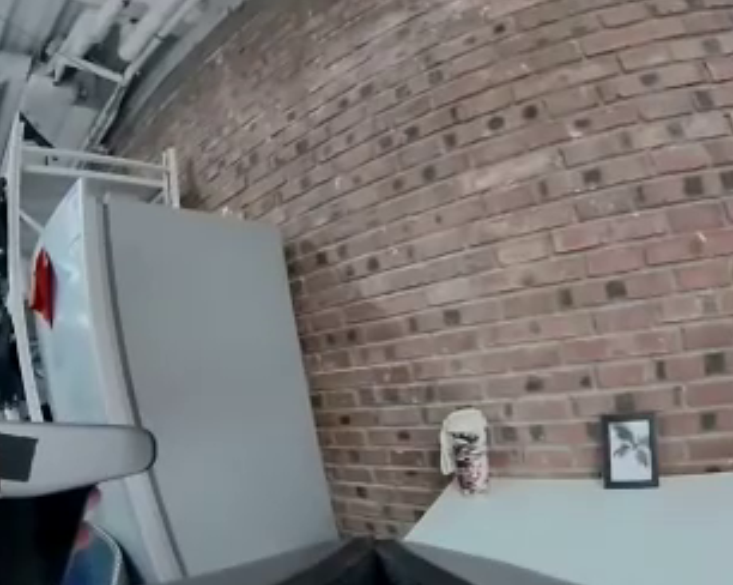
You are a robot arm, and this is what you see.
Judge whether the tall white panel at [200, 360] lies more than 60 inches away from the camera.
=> Nope.
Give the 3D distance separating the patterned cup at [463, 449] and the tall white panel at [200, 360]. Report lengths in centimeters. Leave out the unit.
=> 59.3
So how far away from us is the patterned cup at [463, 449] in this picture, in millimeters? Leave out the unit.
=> 693
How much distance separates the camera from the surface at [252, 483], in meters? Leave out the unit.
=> 0.747
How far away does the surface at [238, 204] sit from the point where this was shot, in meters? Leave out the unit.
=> 1.237
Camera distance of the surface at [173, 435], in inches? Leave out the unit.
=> 24.5
